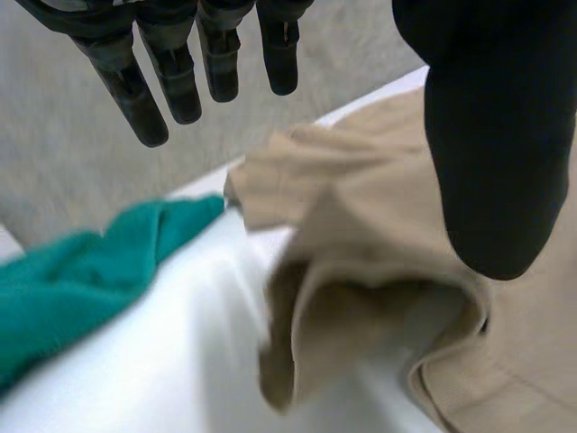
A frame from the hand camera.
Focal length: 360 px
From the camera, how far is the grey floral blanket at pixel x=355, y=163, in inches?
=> There isn't a grey floral blanket in this view.
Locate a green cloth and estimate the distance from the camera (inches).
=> x=73, y=280, 12.1 inches
